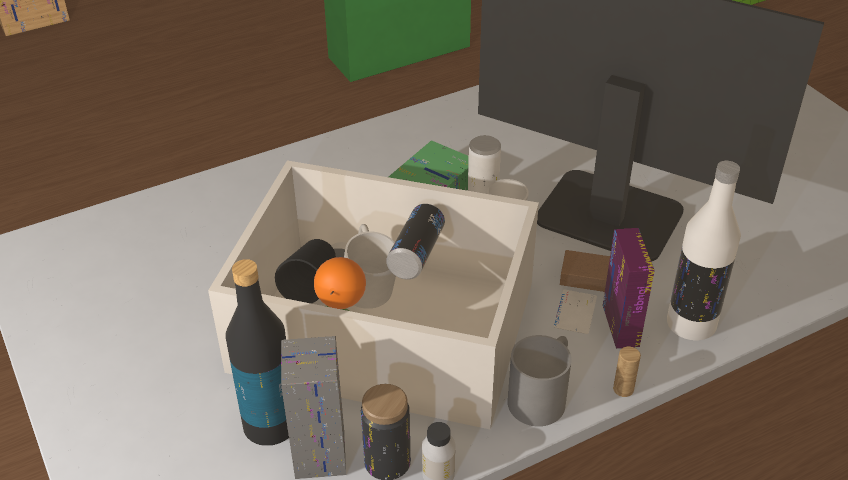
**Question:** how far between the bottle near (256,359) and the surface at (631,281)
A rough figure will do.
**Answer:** 2 feet

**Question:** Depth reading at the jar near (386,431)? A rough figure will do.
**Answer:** 4 feet

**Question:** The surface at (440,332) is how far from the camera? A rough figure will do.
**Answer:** 4 feet

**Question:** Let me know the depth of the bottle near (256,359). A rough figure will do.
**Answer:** 4 feet

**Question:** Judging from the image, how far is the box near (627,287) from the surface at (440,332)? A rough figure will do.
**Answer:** 1 foot

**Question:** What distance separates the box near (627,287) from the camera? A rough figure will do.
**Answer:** 5 feet

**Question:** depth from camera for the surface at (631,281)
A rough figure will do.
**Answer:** 5 feet

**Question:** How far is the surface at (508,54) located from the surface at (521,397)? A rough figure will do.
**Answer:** 2 feet

